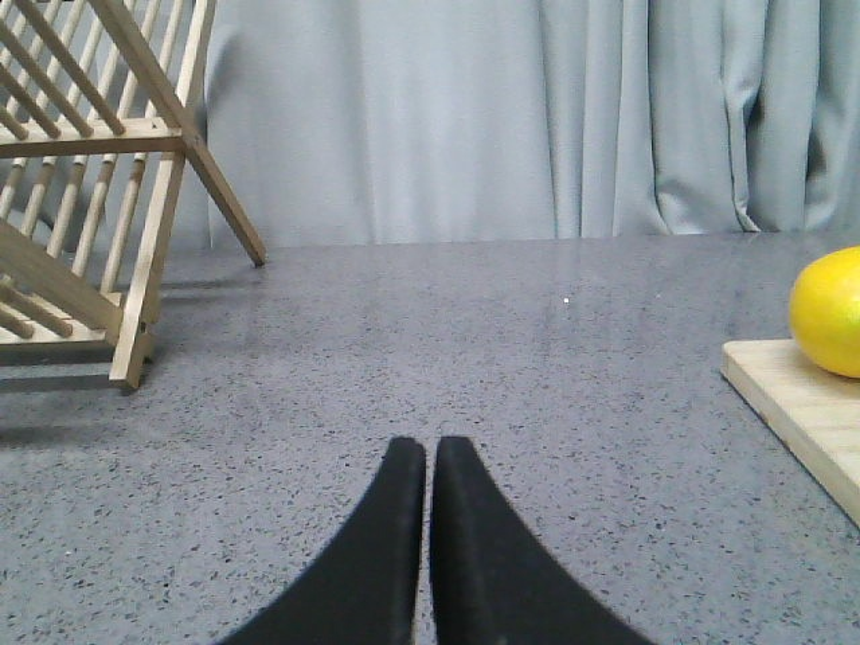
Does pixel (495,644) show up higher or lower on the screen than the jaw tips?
Lower.
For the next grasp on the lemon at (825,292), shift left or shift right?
Right.
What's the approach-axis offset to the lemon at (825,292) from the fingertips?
7.6 in.
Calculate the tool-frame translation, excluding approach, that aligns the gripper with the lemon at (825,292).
Right 7.4 in / down 1.4 in.
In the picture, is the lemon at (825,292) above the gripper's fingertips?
Yes.
